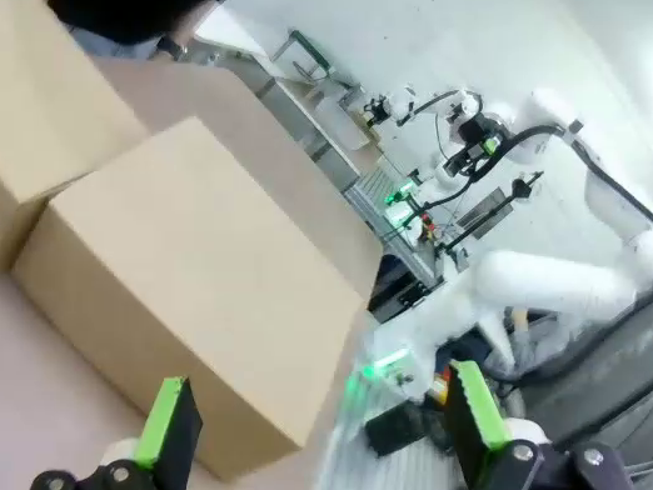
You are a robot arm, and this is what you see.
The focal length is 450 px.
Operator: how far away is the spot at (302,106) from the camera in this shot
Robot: Around 1.993 m.
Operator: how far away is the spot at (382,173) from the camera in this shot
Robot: Around 2.589 m.
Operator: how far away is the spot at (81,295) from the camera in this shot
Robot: Around 0.269 m.
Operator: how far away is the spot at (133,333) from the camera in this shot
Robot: Around 0.274 m.
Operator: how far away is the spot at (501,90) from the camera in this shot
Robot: Around 3.172 m.
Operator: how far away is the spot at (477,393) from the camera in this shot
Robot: Around 0.115 m.
